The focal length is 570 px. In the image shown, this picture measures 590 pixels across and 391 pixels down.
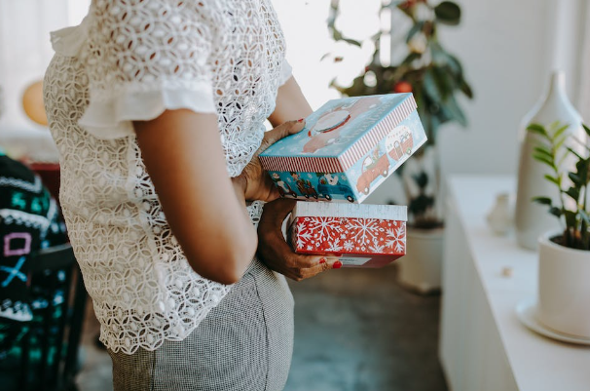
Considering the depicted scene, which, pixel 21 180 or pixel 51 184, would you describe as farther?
pixel 51 184

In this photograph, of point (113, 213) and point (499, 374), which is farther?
point (499, 374)

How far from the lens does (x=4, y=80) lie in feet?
14.0

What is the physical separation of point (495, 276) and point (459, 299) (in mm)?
515

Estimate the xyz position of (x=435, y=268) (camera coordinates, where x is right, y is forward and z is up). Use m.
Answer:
(0.79, 3.19, -0.41)

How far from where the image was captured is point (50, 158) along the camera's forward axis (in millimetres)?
3562

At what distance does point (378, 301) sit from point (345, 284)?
0.35 metres

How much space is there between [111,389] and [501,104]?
2.66 m

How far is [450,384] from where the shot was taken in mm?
2084

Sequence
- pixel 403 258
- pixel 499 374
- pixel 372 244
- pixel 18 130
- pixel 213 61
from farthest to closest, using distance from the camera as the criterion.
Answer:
pixel 18 130 → pixel 403 258 → pixel 499 374 → pixel 372 244 → pixel 213 61

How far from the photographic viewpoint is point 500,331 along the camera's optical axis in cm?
110

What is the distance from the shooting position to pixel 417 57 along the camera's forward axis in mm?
3021

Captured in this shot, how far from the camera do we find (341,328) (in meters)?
2.83

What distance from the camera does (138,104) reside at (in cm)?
55

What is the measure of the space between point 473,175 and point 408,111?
3.02m

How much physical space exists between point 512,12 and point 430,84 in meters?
0.91

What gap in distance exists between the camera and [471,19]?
3382 mm

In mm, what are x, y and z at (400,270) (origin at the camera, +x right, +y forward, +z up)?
(634, 3425, -450)

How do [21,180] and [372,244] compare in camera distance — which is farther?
[21,180]

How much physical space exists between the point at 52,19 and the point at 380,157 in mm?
4064

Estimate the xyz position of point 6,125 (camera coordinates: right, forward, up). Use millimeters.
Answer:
(-2167, 4338, 527)

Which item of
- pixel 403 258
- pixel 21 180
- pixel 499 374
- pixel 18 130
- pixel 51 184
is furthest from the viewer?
pixel 18 130

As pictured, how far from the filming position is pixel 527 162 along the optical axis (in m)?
1.48
